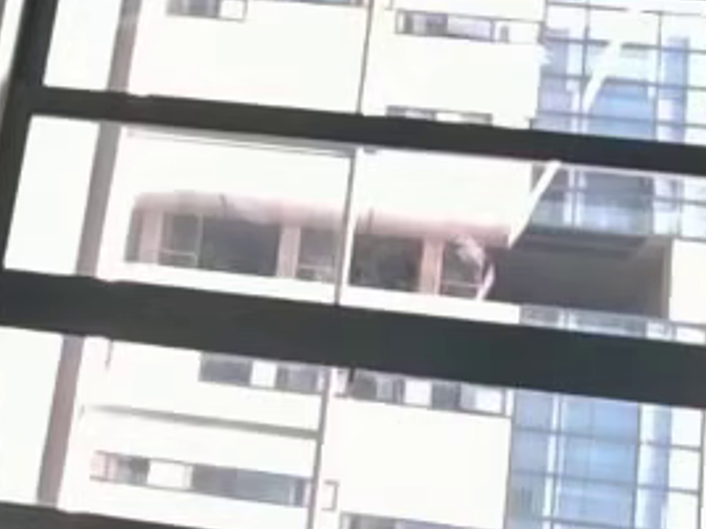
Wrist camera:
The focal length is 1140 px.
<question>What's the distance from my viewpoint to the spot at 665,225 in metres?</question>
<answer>Around 2.49 meters.</answer>
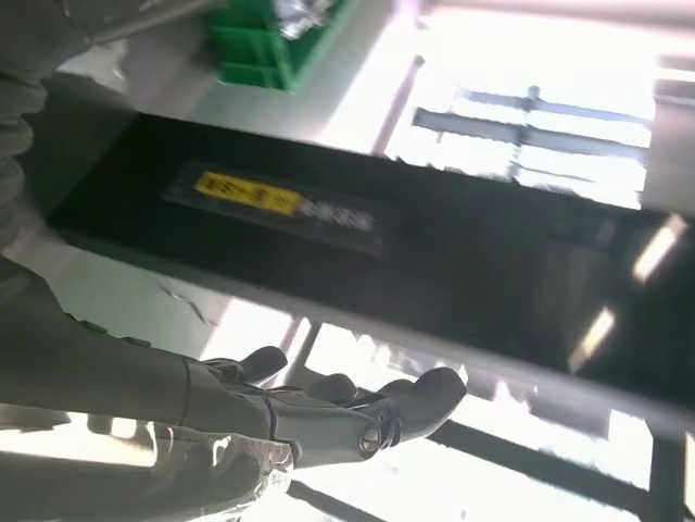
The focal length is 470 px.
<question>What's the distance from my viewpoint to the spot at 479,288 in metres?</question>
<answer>Around 0.27 meters.</answer>
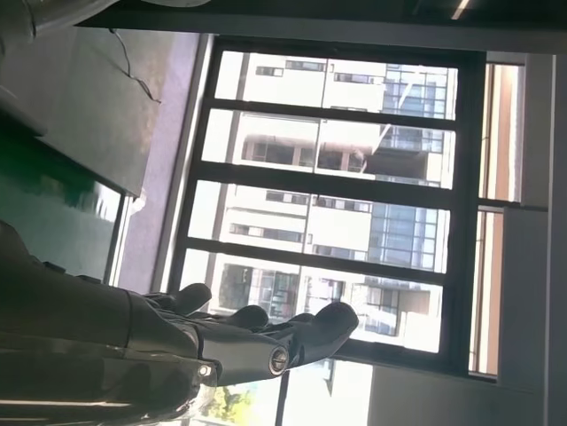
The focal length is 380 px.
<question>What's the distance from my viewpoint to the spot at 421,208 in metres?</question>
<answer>Around 2.32 meters.</answer>
